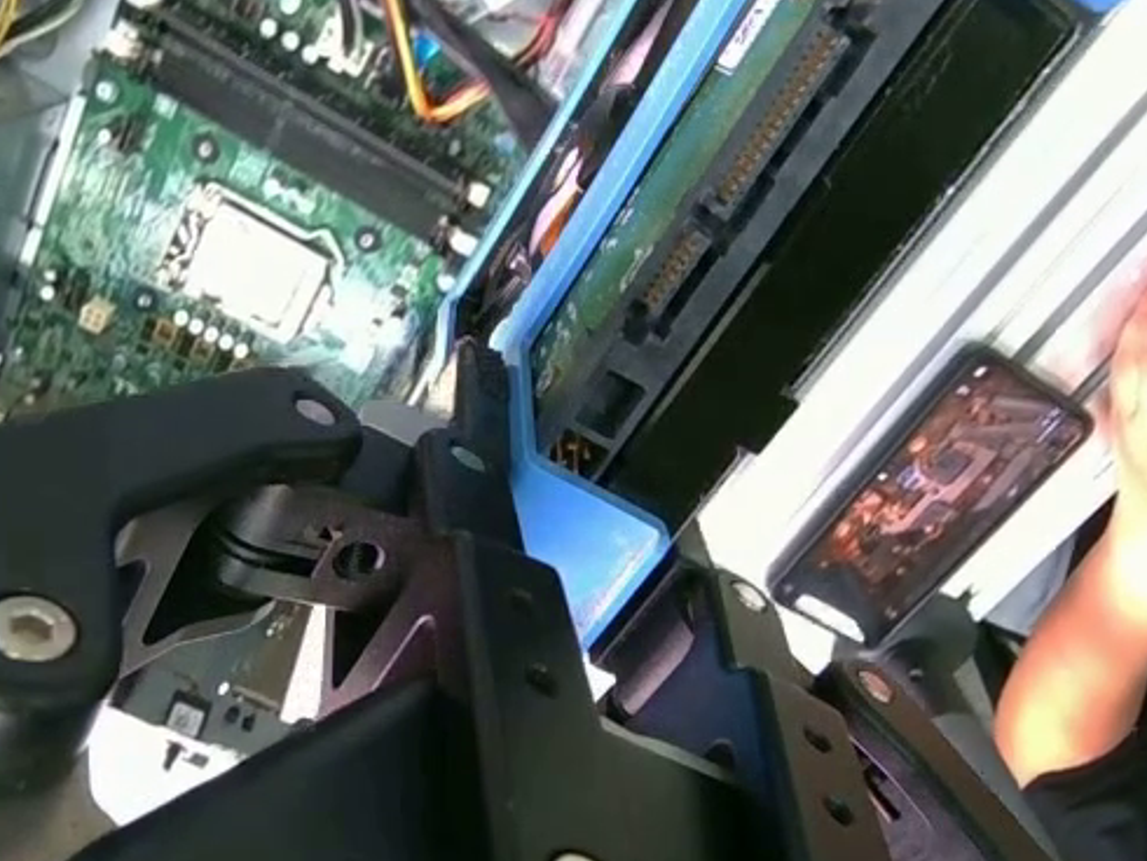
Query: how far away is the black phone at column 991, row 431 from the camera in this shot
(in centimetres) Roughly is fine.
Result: 45 centimetres or so.
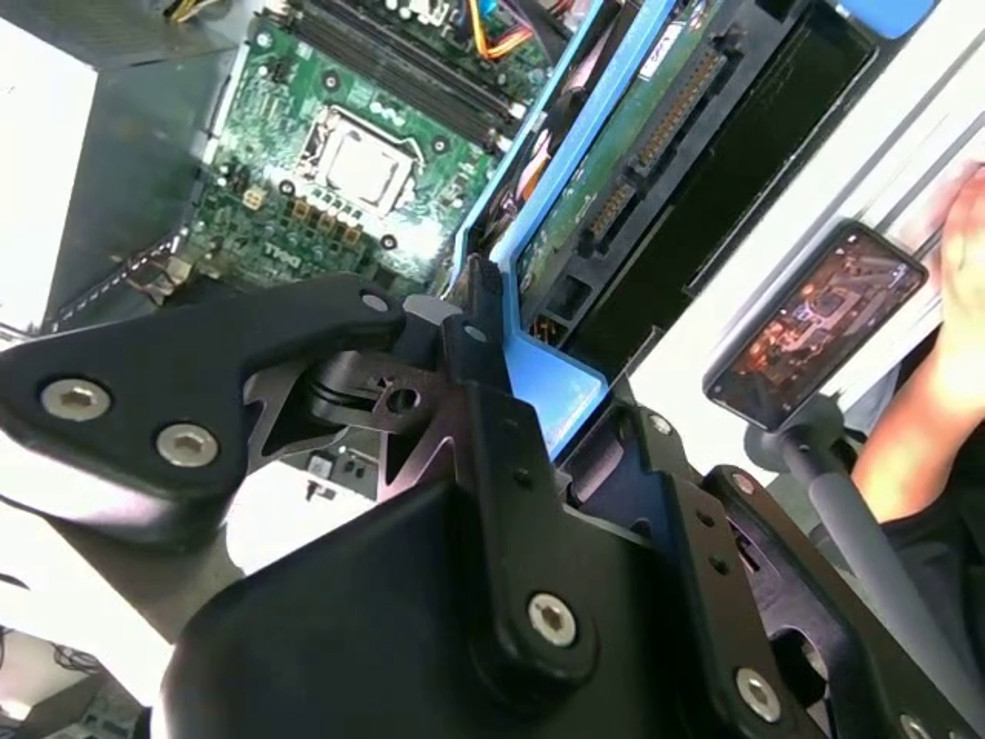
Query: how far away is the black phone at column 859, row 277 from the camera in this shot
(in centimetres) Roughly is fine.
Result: 43 centimetres or so.
